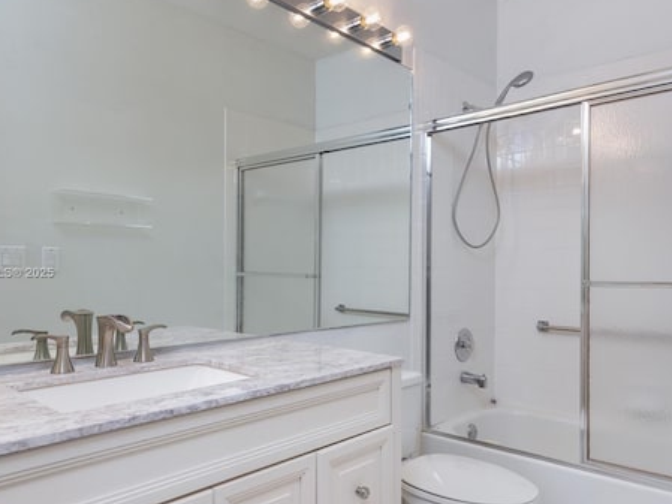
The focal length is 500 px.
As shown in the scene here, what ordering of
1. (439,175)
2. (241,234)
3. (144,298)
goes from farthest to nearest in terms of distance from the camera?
1. (439,175)
2. (241,234)
3. (144,298)

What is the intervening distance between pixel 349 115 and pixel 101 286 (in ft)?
3.82

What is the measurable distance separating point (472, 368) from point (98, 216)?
1905 millimetres

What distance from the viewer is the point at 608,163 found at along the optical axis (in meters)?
2.36

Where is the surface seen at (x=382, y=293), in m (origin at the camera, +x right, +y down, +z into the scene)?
(0.20, 0.18, 2.15)

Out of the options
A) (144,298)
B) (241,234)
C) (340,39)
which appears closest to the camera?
(144,298)

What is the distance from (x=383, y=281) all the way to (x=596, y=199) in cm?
110

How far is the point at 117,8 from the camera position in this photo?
137 centimetres

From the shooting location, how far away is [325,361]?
50.1 inches

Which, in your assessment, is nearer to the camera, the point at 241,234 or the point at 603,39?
the point at 241,234

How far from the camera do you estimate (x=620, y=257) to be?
2311 mm

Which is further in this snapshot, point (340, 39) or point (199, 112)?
point (340, 39)

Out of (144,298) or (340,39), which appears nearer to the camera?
(144,298)

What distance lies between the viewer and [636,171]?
7.59 feet

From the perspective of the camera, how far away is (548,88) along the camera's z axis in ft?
8.61

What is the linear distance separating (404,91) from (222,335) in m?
1.34

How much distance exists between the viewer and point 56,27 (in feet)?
4.16

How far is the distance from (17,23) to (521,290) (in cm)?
237

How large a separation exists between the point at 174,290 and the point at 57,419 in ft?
2.28

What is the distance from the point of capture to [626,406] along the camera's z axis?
2.15 m

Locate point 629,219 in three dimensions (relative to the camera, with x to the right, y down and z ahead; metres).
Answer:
(1.36, -0.15, 2.32)

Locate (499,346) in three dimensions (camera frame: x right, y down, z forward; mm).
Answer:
(884, 513, 2699)

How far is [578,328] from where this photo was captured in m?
2.46
